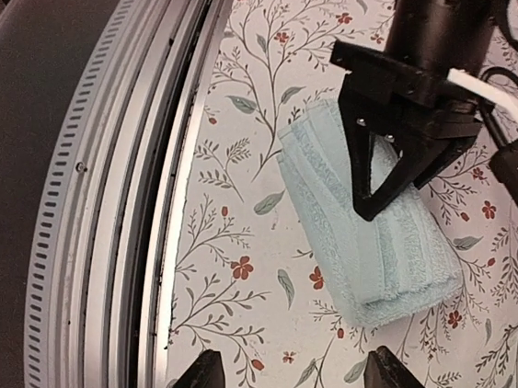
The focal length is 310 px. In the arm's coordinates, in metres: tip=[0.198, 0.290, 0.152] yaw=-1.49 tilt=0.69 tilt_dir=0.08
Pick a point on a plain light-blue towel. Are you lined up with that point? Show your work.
Plain light-blue towel: at (392, 267)
Going straight down, the gripper lands at: (294, 316)
Gap right in the picture ≈ 0.057 m
Gap up in the picture ≈ 0.033 m
Picture right, in the arm's axes = (cos(yaw), sin(yaw)) = (cos(-1.49), sin(-1.49)) = (0.081, -0.997)
Picture up, in the arm's axes = (-sin(yaw), cos(yaw)) = (0.997, 0.081)
Move = gap right × picture right + gap up × picture up = 0.057 × (0.081, -0.997) + 0.033 × (0.997, 0.081) = (0.038, -0.054) m
Target = tip + move = (0.198, 0.290) + (0.038, -0.054) = (0.236, 0.236) m
Length of the move = √(0.038² + (-0.054)²) = 0.066 m
Lined up (within 0.02 m)? 0.066 ≥ 0.02, so no
